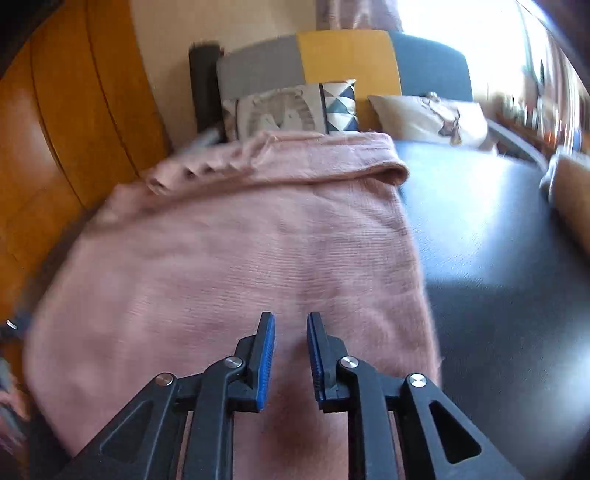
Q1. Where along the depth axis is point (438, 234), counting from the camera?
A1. 18.3 centimeters

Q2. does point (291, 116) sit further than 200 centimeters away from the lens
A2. No

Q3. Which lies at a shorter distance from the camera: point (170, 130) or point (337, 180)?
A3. Point (337, 180)

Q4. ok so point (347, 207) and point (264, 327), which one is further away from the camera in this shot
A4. Point (347, 207)

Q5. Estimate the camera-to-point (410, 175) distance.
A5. 26.8 centimeters

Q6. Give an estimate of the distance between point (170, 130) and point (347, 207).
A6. 145.3 centimeters

